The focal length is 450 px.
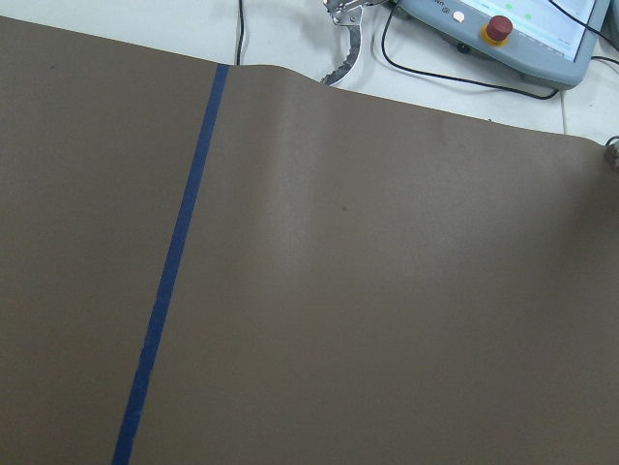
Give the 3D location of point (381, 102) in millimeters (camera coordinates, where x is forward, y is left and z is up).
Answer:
(404, -64, 119)

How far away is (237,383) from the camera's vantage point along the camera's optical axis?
30.2 centimetres

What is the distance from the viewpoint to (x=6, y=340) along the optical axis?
0.29 metres

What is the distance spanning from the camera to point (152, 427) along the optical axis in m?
0.28

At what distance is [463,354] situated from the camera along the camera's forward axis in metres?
0.33

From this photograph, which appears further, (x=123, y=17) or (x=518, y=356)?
(x=123, y=17)

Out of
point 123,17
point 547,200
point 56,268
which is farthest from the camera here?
point 123,17

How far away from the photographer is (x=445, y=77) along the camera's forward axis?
0.56 metres

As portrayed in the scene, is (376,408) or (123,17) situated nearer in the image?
(376,408)

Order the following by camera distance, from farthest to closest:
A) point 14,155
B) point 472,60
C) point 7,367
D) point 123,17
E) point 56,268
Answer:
point 472,60 → point 123,17 → point 14,155 → point 56,268 → point 7,367

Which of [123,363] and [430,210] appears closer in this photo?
[123,363]

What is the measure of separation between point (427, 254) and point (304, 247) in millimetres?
99

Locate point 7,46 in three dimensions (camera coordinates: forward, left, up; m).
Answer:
(0.367, 0.249, 0.155)

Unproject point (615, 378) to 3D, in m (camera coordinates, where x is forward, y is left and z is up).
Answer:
(0.344, -0.235, -0.110)

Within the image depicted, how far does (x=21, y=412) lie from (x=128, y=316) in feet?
0.27

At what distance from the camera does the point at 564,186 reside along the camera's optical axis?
0.40m

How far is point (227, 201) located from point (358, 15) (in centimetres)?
32.0

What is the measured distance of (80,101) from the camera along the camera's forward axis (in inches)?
14.15

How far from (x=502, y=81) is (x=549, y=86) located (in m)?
0.06

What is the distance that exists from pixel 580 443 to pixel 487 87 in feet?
1.38

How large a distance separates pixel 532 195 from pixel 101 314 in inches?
14.10

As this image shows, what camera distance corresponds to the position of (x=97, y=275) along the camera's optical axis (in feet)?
1.03

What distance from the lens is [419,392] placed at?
1.044ft
